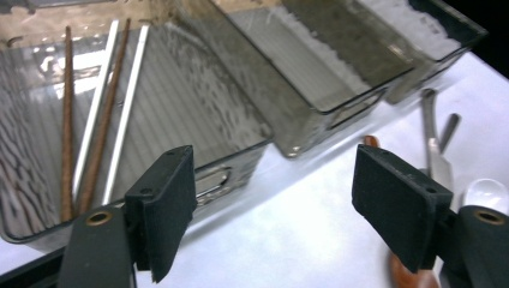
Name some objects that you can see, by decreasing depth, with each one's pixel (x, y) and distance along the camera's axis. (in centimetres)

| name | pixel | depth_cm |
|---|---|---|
| clear gray plastic bin | [431, 34] | 40.4 |
| silver metal utensil | [454, 120] | 35.6 |
| clear gray plastic bin | [311, 69] | 35.0 |
| silver metal utensil | [439, 169] | 29.2 |
| clear gray plastic bin | [185, 95] | 27.8 |
| brown wooden chopstick | [87, 197] | 19.7 |
| brown wooden chopstick | [66, 214] | 18.5 |

